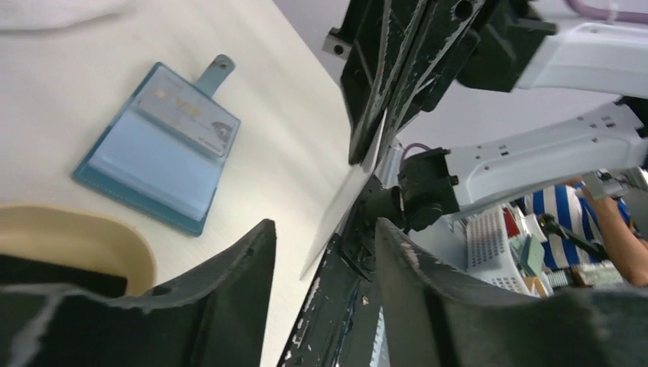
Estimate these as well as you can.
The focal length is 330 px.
[request] How much farther forward along the gripper's axis is the blue card holder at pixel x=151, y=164 than the fingertips, in centimetres? Roughly is fine. Format: JSON
[reply] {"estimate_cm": 11}
[request] Please report the distance between the fingertips and the silvery credit card. Measure in centimetres. Roughly is fine. Format: JSON
[reply] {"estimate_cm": 24}
[request] Sideways adjustment for the blue card holder, in centimetres? Roughly is fine. Format: JSON Positive means right.
[reply] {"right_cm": -15}
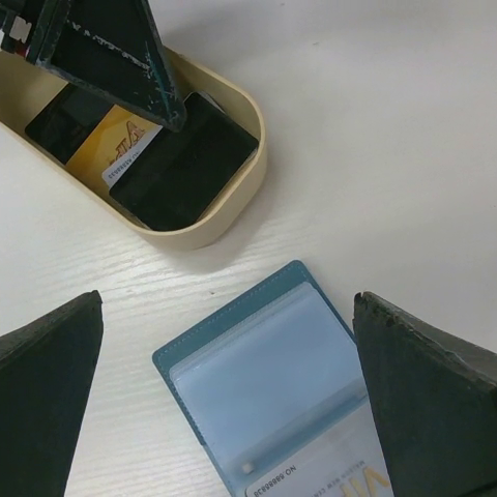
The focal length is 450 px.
[request] How much farther forward along the gripper's axis is the card holder at pixel x=261, y=368 than the fingertips, in centimetres? Roughly is fine. Format: JSON
[reply] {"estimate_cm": 2}
[request] Please report the distance between the fingertips and the tan tray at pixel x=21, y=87. Measure in centimetres. Roughly is fine. Format: JSON
[reply] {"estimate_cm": 25}
[request] Sideways adjustment for the card holder at pixel x=261, y=368, in centimetres? Roughly is fine. Format: JSON Use signs: + is right.
[reply] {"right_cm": 2}
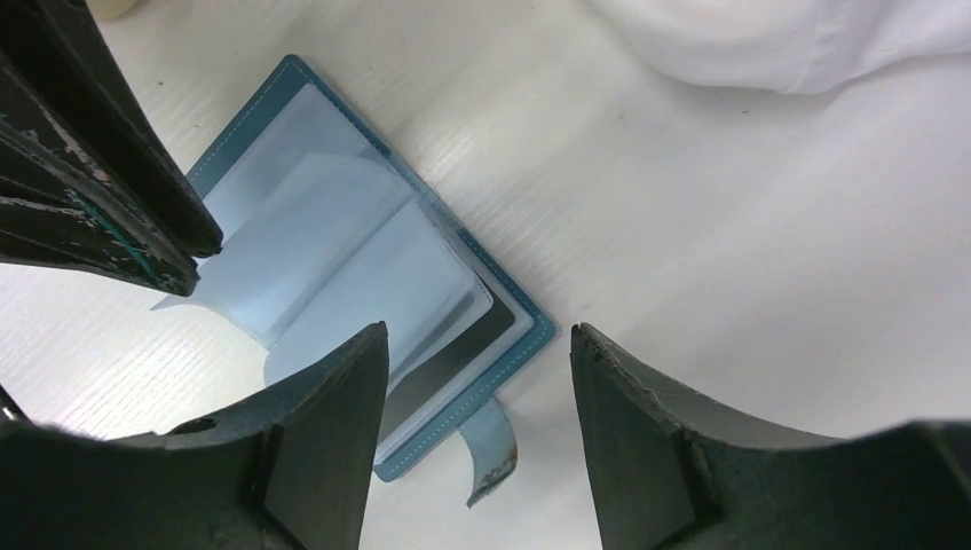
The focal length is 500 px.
[request] How much farther forward along the gripper's axis is the white cloth mound than the fingertips, in centimetres? Roughly is fine. Format: JSON
[reply] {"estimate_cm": 7}
[request] Please report the distance between the fingertips and the blue card holder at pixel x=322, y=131. Measure in centimetres. Roughly is fine. Format: JSON
[reply] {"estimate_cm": 11}
[request] Sideways adjustment for the white cloth mound, in centimetres? Roughly is fine. Format: JSON Positive means right.
[reply] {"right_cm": 9}
